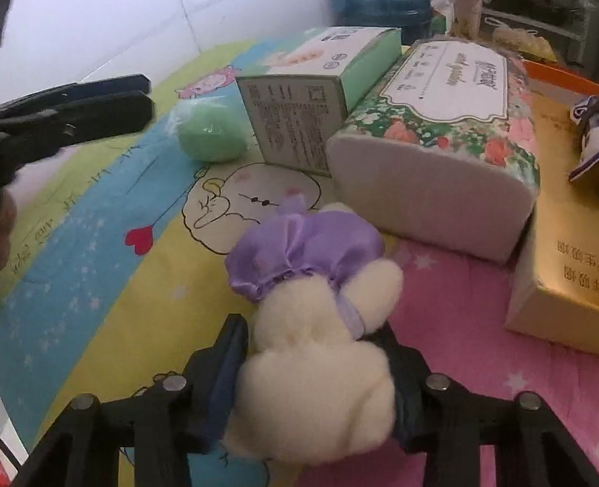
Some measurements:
Give the depth of the point at [263, 18] relative to the camera. Tell me briefly.
=> Roughly 53.7 cm.
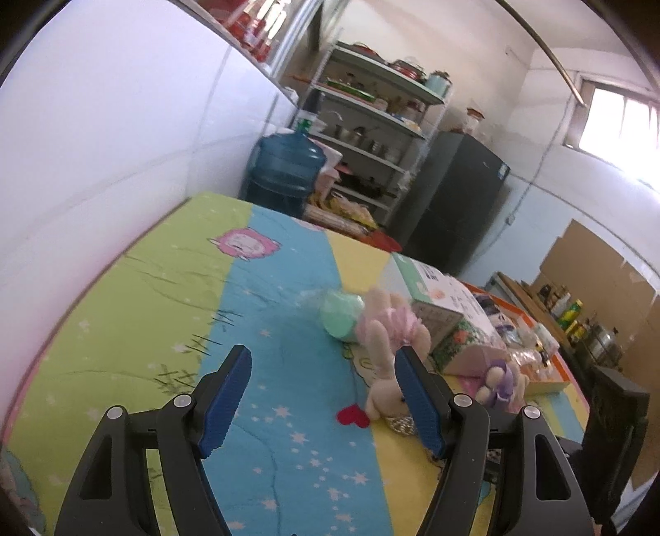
Give the depth of the point at [421, 292] relative to the camera. Tell me briefly.
=> Roughly 23.1 cm.
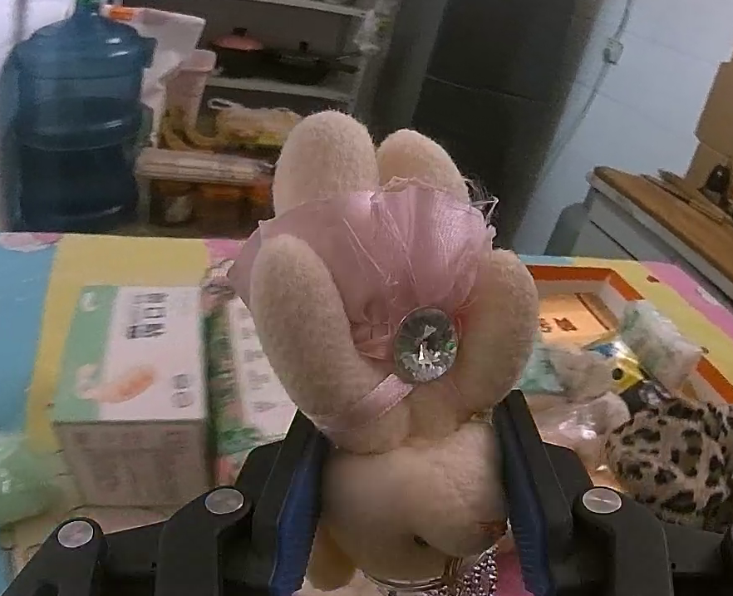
Give the depth of the point at [451, 299] relative to the camera. Tell me briefly.
=> Roughly 10.4 cm.
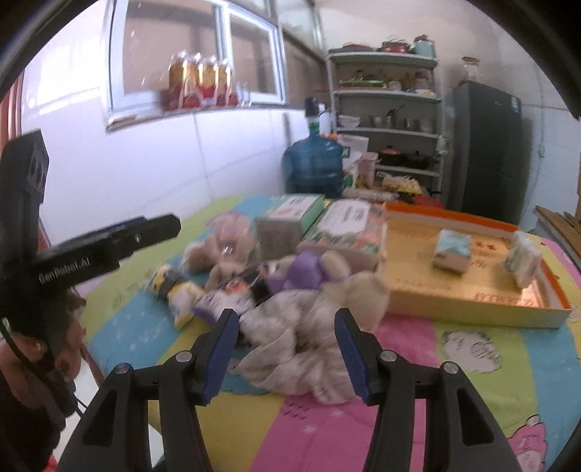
Give the depth of the point at [301, 387] relative to the camera. Tell me briefly.
=> Roughly 14.3 cm.
